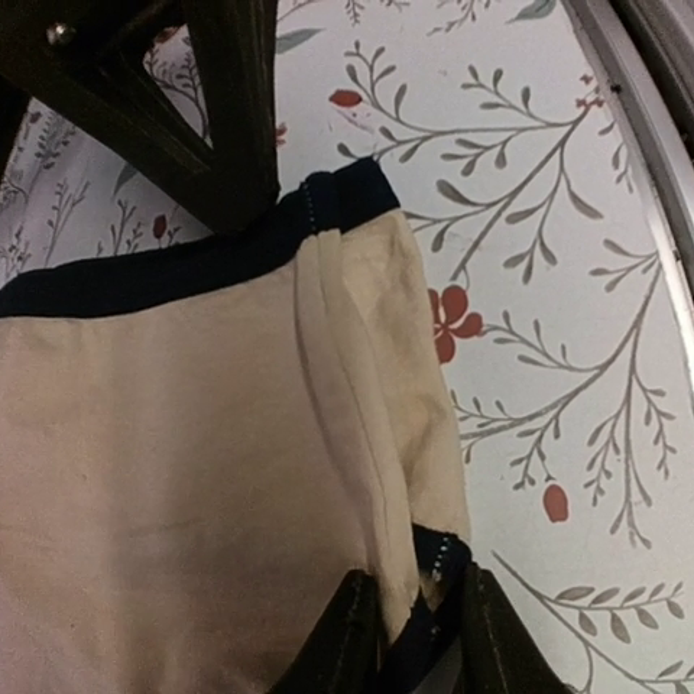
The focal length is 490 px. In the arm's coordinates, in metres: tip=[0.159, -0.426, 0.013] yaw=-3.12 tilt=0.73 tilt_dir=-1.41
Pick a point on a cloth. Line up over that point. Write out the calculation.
Cloth: pixel (177, 490)
Spot straight below the gripper: (420, 589)
Gap right in the image ≈ -0.056 m
Gap up in the image ≈ 0.018 m
Image right, in the arm's axes = (cos(yaw), sin(yaw)) = (cos(-3.12), sin(-3.12)) = (-1.000, -0.022)
Image up, in the arm's axes = (-sin(yaw), cos(yaw)) = (0.022, -1.000)
Move = gap right · image right + gap up · image up = -0.056 · (-1.000, -0.022) + 0.018 · (0.022, -1.000) = (0.056, -0.017) m
New position = tip + move = (0.159, -0.426) + (0.056, -0.017) = (0.215, -0.443) m
Length of the move = √(0.056² + (-0.017)²) = 0.059 m
Lined up before the move (within 0.02 m)? 0.059 ≥ 0.02, so no
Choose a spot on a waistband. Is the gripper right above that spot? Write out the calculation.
Waistband: pixel (96, 288)
Spot straight below the gripper: (420, 589)
Gap right in the image ≈ -0.087 m
Gap up in the image ≈ 0.069 m
Image right, in the arm's axes = (cos(yaw), sin(yaw)) = (cos(-3.12), sin(-3.12)) = (-1.000, -0.022)
Image up, in the arm's axes = (-sin(yaw), cos(yaw)) = (0.022, -1.000)
Move = gap right · image right + gap up · image up = -0.087 · (-1.000, -0.022) + 0.069 · (0.022, -1.000) = (0.089, -0.067) m
New position = tip + move = (0.159, -0.426) + (0.089, -0.067) = (0.248, -0.493) m
Length of the move = √(0.089² + (-0.067)²) = 0.111 m
Lined up (within 0.02 m)? 0.111 ≥ 0.02, so no
